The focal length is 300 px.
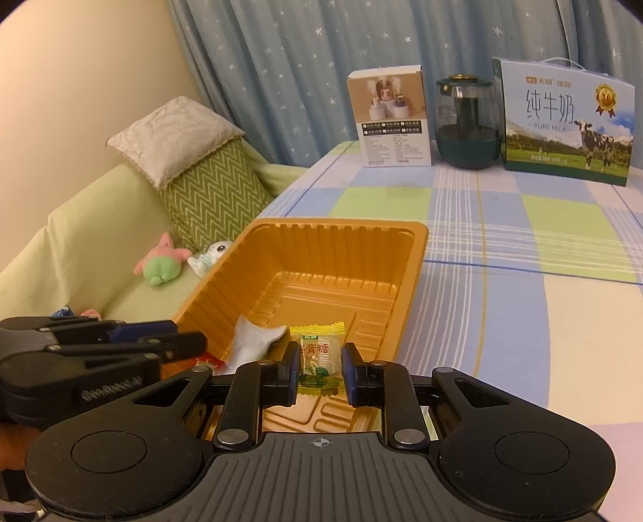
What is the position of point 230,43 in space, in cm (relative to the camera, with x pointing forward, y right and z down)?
(96.8, -39.3, -101.8)

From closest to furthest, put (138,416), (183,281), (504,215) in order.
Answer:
(138,416) → (504,215) → (183,281)

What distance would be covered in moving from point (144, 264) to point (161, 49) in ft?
3.61

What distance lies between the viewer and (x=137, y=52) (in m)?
0.93

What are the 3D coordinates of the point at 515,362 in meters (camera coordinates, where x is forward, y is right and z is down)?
(0.216, 0.170, 0.074)

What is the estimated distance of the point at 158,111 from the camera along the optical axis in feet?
3.29

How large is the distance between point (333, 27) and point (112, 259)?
116.1 centimetres

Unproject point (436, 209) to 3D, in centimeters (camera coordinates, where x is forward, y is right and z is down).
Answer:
(40.1, 16.6, -9.8)

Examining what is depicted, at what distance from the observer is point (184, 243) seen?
1.15 meters

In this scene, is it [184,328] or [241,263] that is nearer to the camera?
[184,328]

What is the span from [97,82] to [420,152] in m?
1.40

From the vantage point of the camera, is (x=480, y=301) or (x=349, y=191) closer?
(x=480, y=301)

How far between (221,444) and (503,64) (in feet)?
1.83

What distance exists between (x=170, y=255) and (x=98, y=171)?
0.56m

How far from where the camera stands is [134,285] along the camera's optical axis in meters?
1.08

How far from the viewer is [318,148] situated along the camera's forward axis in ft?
3.86

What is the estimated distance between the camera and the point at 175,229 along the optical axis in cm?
116.2

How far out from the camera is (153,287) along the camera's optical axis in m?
1.05

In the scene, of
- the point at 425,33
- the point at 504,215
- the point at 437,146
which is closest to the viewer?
the point at 504,215

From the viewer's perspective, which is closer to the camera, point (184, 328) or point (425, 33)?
point (184, 328)

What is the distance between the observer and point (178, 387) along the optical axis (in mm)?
80

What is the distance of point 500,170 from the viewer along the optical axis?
444 millimetres

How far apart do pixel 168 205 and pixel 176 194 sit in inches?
3.44
